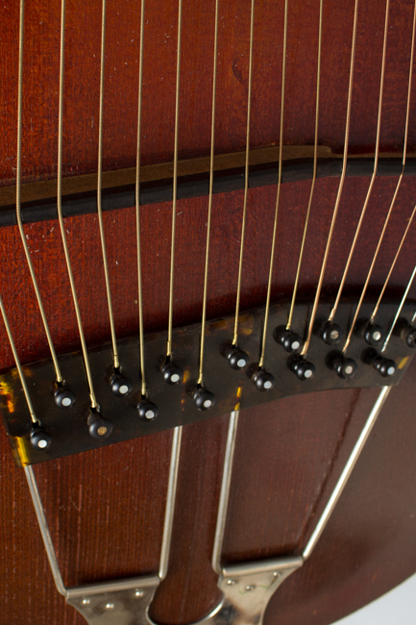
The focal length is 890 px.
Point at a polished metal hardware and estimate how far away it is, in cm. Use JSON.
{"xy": [232, 580], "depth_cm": 32.6}
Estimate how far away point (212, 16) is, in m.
0.266
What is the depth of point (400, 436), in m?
0.342
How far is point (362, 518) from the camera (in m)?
0.347
